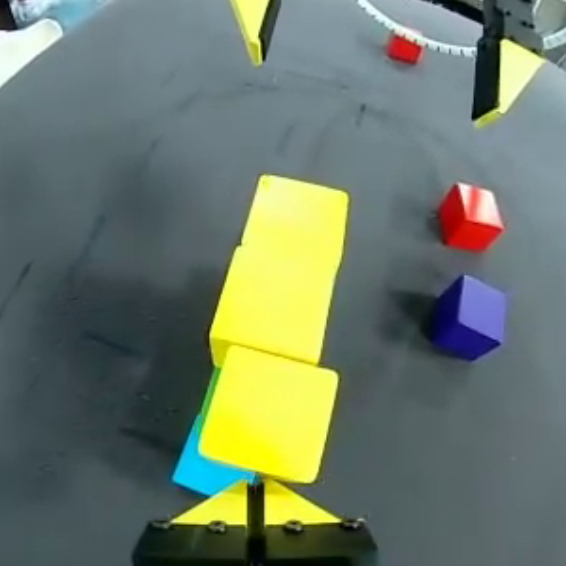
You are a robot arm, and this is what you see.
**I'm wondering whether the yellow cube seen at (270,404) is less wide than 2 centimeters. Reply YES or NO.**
NO

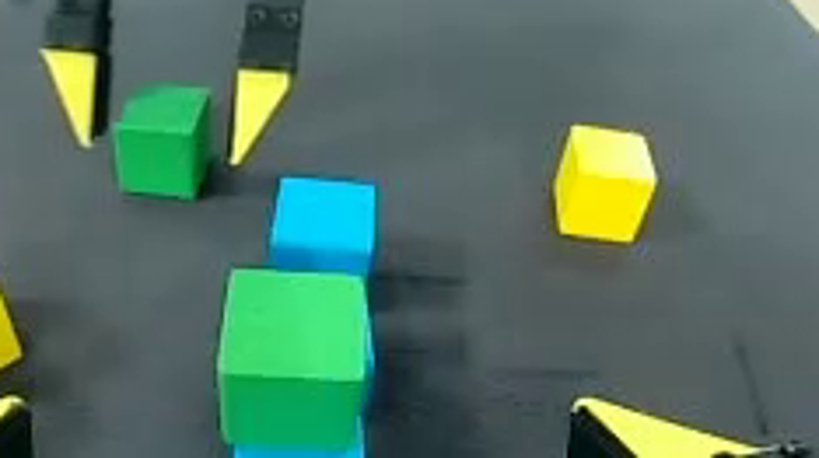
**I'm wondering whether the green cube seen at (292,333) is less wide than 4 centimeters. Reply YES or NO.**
YES

